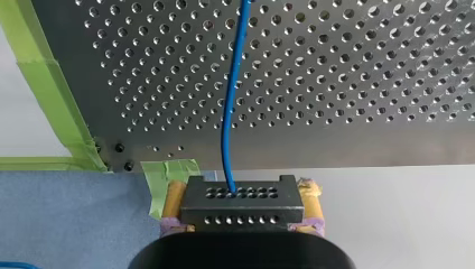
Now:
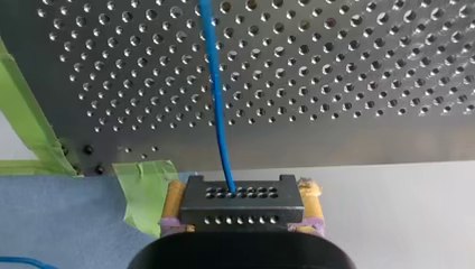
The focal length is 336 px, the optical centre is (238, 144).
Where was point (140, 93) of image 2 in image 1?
[171, 97]
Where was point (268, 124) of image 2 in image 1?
[286, 127]
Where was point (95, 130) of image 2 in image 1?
[128, 130]
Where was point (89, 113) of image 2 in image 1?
[123, 115]
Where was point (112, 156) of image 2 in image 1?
[141, 154]
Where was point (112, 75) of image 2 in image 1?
[147, 81]
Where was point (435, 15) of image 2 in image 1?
[442, 30]
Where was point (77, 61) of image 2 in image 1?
[116, 67]
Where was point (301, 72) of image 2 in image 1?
[319, 80]
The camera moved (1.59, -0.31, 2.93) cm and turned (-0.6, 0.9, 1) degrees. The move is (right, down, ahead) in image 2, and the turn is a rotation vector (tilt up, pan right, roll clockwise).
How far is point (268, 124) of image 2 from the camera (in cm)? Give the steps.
Match in image 1: (286, 127)
Lens distortion: small
Corrected for the turn = (286, 127) rotated by (0.6, -0.9, -1) degrees = (280, 123)
Disparity in x = 280 - 268 = 12 px
Pixels from centre = 280 - 238 = 42 px
Depth = (focal length * move right - pixels from centre * move ahead) / disparity = (336 * 1.59 - 42 * 2.93) / 12 = (534.24 - 123.06) / 12 = 411.18 / 12 = 34.3 cm
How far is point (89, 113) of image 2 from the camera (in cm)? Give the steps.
Match in image 1: (123, 115)
Lens distortion: small
Corrected for the turn = (123, 115) rotated by (0.6, -0.9, -1) degrees = (116, 113)
Disparity in x = 116 - 89 = 27 px
Pixels from centre = 116 - 238 = -122 px
Depth = (focal length * move right - pixels from centre * move ahead) / disparity = (336 * 1.59 - (-122) * 2.93) / 27 = (534.24 - (-357.46)) / 27 = 891.7 / 27 = 33.0 cm
